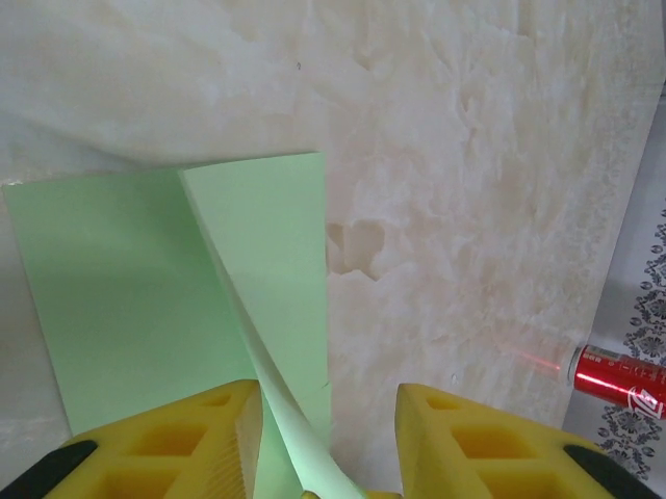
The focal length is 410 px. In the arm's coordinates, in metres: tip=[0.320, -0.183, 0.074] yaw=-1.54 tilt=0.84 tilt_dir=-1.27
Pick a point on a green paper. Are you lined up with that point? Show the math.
Green paper: at (139, 317)
Going straight down, the gripper lands at: (194, 324)
Error right in the picture ≈ -0.017 m
Error up in the picture ≈ 0.009 m
Picture right, in the arm's axes = (cos(yaw), sin(yaw)) = (cos(-1.54), sin(-1.54)) = (0.031, -1.000)
Picture up, in the arm's axes = (-sin(yaw), cos(yaw)) = (1.000, 0.031)
Move = error right × picture right + error up × picture up = -0.017 × (0.031, -1.000) + 0.009 × (1.000, 0.031) = (0.008, 0.017) m
Goal = tip + move = (0.320, -0.183) + (0.008, 0.017) = (0.328, -0.166) m
Distance to move = √(0.008² + 0.017²) = 0.019 m
Lined up (within 0.02 m)? 0.019 < 0.02, so yes
